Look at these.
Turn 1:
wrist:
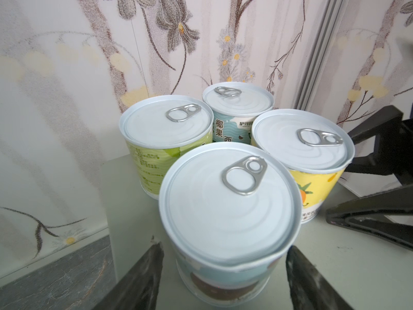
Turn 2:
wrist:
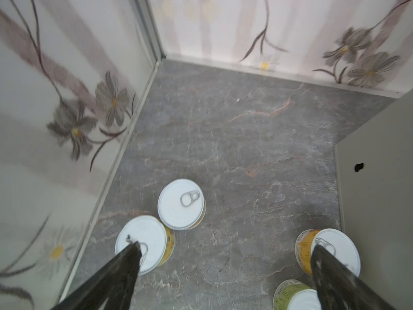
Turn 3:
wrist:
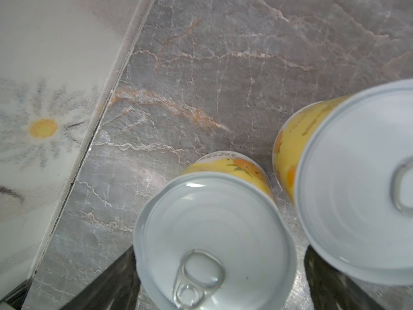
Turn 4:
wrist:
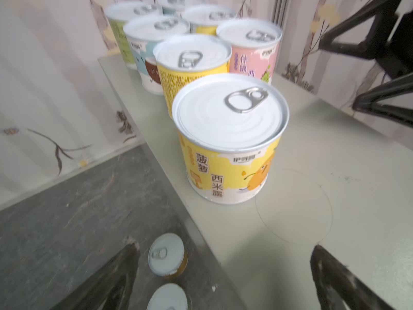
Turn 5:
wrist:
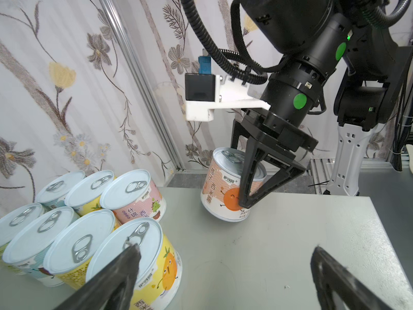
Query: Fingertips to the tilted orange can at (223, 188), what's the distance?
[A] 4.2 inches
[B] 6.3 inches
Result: A
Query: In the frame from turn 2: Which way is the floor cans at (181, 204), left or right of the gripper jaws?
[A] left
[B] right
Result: A
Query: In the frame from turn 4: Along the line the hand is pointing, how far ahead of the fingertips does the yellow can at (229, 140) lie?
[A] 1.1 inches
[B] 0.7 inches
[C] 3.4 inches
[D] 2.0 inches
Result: A
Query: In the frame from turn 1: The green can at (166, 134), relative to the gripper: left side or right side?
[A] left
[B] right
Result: A
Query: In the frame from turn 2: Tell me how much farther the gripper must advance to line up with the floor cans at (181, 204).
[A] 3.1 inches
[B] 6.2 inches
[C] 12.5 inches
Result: B
